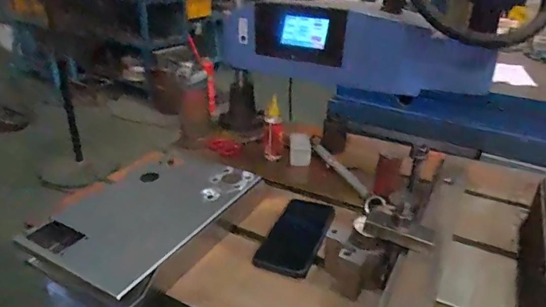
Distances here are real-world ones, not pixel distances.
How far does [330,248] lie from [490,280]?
0.212 meters

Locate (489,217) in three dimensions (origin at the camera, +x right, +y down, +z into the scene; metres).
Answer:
(0.396, 0.117, 0.722)

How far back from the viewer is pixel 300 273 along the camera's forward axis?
20.85 inches

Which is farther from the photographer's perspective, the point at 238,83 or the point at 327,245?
the point at 238,83

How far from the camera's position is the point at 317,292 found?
0.502m

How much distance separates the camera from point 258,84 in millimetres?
1027

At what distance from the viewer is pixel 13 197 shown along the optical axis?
33.05 inches

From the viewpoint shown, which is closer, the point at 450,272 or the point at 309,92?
the point at 450,272

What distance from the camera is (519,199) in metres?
0.722

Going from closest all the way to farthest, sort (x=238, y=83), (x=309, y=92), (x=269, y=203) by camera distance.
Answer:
(x=269, y=203) → (x=238, y=83) → (x=309, y=92)

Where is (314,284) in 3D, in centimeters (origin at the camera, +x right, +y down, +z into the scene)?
(5.5, 17.1, 51.3)

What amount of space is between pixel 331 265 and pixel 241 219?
6.74 inches

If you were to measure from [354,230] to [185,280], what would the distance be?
0.230m

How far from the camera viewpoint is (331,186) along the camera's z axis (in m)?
0.772

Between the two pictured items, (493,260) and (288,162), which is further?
(288,162)

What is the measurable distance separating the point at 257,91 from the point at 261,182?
16.97 inches

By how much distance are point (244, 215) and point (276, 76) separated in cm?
51.2

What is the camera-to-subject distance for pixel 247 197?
63.8 cm

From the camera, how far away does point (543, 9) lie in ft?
1.958

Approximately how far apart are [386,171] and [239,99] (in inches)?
18.89

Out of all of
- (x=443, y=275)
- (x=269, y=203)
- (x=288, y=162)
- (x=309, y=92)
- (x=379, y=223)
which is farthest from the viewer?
(x=309, y=92)

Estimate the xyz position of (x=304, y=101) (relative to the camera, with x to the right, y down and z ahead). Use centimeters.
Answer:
(9.0, -14.9, 112.1)

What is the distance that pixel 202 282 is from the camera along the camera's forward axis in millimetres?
517
